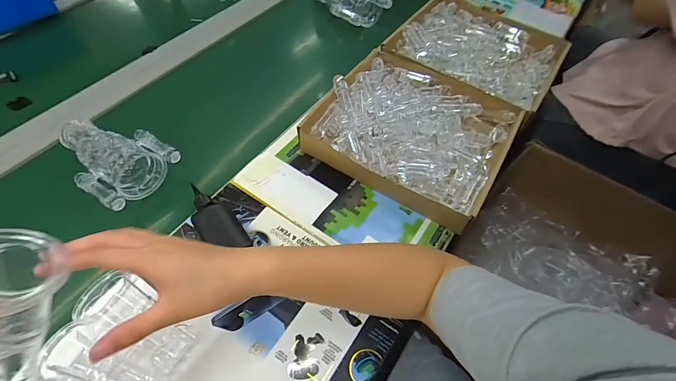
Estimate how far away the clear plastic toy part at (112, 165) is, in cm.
54.9
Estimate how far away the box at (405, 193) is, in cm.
60.2
